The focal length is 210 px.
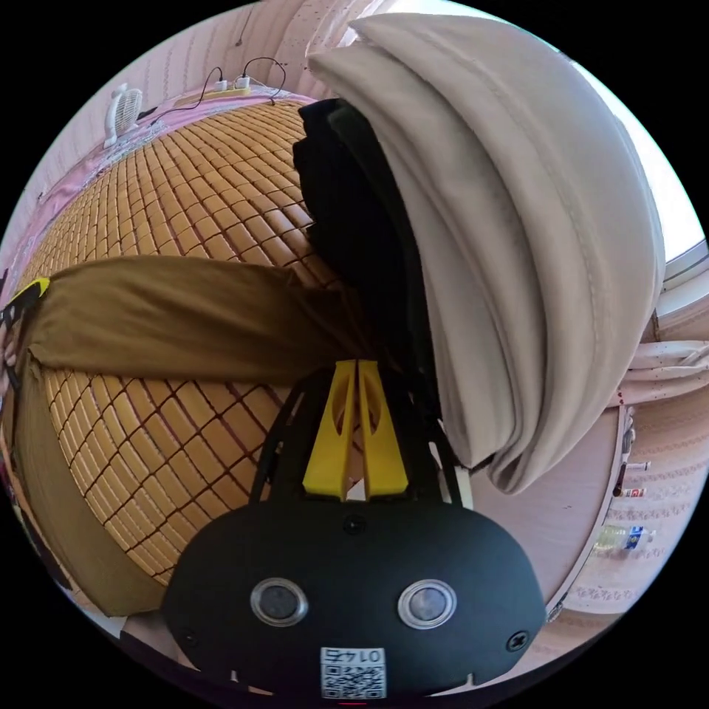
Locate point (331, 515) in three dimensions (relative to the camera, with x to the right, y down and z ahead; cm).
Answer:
(-0.6, 4.0, 4.5)

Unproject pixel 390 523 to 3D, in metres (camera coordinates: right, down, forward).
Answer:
(0.009, 0.042, 0.043)

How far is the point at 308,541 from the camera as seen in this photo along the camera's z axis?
3.9 cm

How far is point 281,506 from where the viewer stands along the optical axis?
47mm

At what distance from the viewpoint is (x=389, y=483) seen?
5.9 centimetres

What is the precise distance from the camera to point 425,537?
0.129 feet

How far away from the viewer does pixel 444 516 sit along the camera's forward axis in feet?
0.143

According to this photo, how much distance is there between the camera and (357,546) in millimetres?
38

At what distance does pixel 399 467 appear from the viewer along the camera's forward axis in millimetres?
63

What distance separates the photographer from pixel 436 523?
4.2 cm

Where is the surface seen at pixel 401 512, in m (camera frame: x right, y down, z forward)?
(0.012, 0.040, 0.046)

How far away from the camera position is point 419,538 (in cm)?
3.9
